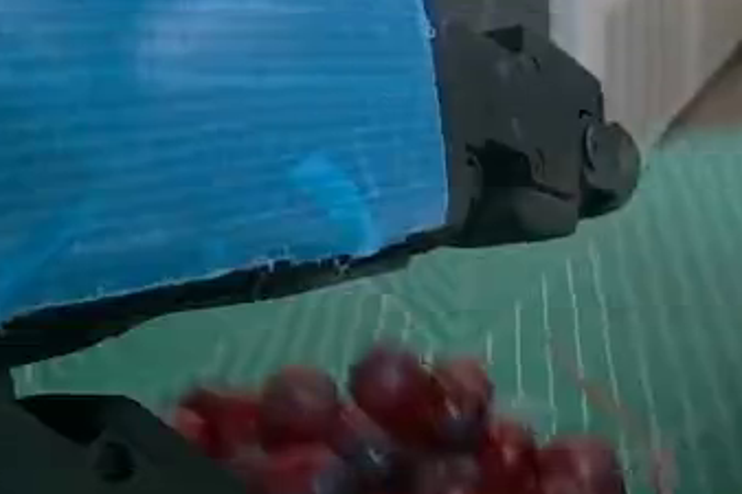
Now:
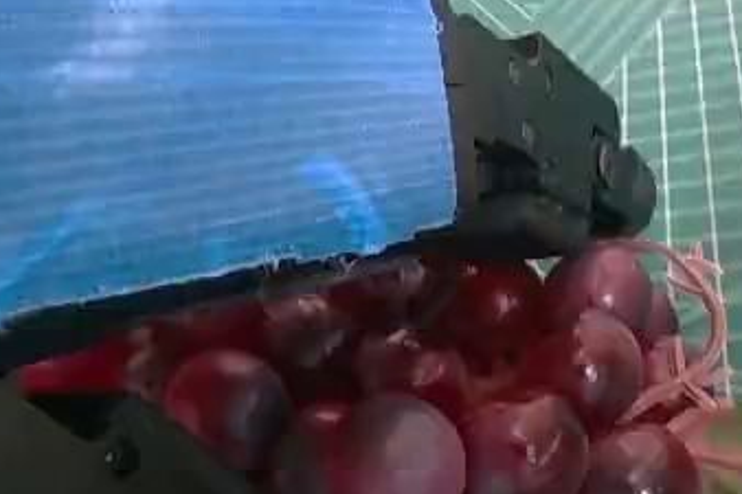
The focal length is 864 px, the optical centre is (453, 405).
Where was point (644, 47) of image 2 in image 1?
[558, 277]
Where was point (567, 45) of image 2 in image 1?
[500, 270]
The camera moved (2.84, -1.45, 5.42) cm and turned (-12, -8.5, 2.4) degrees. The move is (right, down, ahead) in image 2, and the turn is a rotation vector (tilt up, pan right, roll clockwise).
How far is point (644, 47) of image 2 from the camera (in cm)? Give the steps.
Same point in image 1: (558, 277)
Lens distortion: small
Without the rotation = (558, 277) rotated by (12, 8.5, -2.4) degrees = (692, 68)
Shift in x = 692 − 644 = 48 px
Pixels from centre = 692 − 453 = 239 px
Depth = (focal length × move right − pixels from centre × move ahead) / shift = (864 × 2.84 − 239 × 5.42) / 48 = (2453.76 − 1295.38) / 48 = 1158.38 / 48 = 24.1 cm
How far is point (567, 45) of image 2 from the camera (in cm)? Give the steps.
Same point in image 1: (500, 270)
Lens distortion: small
Without the rotation = (500, 270) rotated by (12, 8.5, -2.4) degrees = (627, 66)
Shift in x = 627 − 567 = 60 px
Pixels from centre = 627 − 453 = 174 px
Depth = (focal length × move right − pixels from centre × move ahead) / shift = (864 × 2.84 − 174 × 5.42) / 60 = (2453.76 − 943.08) / 60 = 1510.68 / 60 = 25.2 cm
